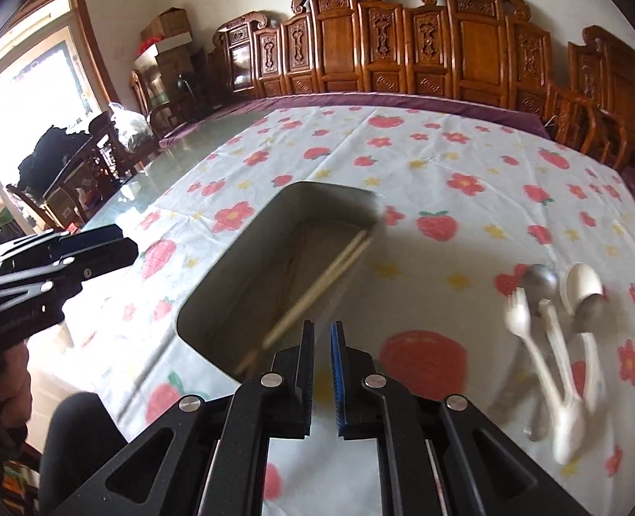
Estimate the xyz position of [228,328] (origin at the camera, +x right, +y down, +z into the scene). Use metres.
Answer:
(-0.089, 0.070, 0.244)

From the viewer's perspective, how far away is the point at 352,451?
0.499ft

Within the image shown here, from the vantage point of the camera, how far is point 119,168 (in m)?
1.160

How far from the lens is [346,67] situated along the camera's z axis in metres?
1.077

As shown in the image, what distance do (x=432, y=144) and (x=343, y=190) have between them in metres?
0.263

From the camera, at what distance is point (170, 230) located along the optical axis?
38.8 cm

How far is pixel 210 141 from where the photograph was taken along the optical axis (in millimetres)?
673

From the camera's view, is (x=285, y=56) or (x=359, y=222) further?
(x=285, y=56)

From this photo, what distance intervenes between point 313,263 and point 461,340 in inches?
6.54

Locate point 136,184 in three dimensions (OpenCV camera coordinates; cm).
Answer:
(-53.4, -22.1, 62.0)

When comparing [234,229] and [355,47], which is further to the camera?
[355,47]

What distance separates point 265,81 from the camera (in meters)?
1.344

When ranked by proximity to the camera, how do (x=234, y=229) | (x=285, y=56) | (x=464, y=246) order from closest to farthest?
1. (x=464, y=246)
2. (x=234, y=229)
3. (x=285, y=56)

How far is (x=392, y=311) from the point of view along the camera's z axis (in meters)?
0.224

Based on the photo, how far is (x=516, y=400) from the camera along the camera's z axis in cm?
14.0

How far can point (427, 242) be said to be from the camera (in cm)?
26.6

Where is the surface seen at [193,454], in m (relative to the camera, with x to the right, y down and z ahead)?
(-0.034, 0.053, 0.050)

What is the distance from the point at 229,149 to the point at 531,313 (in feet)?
2.136

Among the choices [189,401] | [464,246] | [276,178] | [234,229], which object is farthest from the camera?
[276,178]

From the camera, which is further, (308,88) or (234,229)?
(308,88)

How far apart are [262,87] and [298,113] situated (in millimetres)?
1045

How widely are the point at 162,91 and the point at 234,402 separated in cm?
207.6

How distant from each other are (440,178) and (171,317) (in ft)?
1.315
